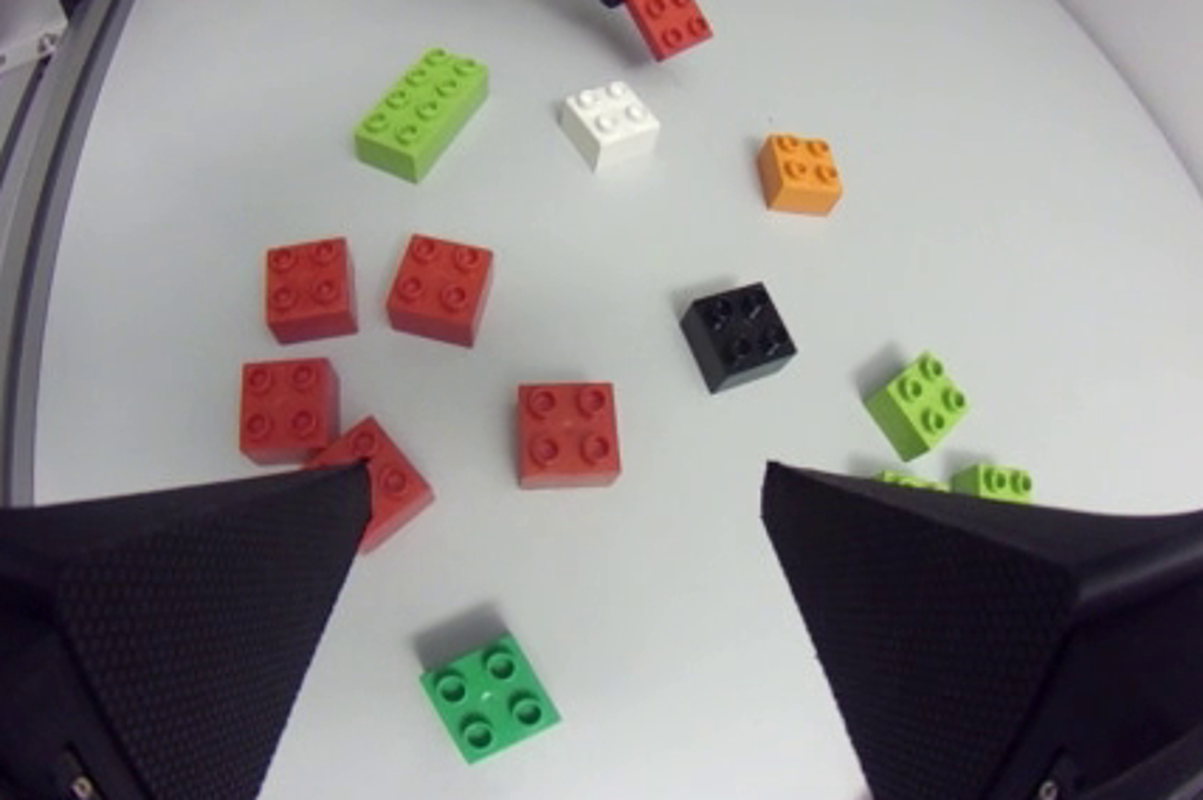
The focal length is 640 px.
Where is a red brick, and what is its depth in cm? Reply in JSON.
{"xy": [564, 435], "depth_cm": 20.1}
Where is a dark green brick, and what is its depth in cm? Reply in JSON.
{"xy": [494, 691], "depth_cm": 16.1}
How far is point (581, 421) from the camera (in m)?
0.204
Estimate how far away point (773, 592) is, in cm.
20.2
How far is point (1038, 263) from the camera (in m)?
0.295
